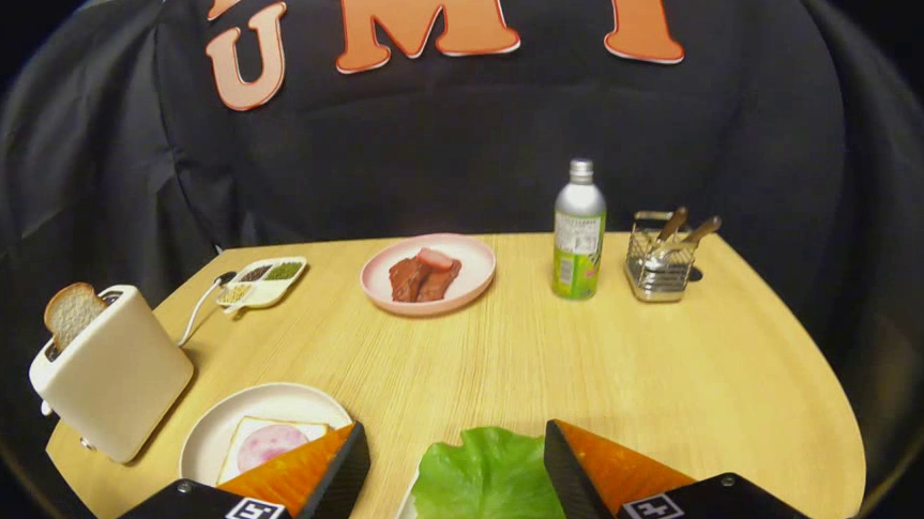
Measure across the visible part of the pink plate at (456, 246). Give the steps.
Actual size ≈ 20.0 cm
Edge pixels: (361, 274), (494, 274)
Size in pixels = 494 − 361 = 133 px
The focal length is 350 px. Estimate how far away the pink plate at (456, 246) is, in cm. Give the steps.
Distance = focal length × actual size / size in pixels = 350 × 20.0 / 133 = 52.6 cm
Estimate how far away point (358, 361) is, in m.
0.380
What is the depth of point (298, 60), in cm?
55.1
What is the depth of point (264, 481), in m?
0.085
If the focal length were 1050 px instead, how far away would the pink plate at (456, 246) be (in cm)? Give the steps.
Distance = focal length × actual size / size in pixels = 1050 × 20.0 / 133 = 157.9 cm
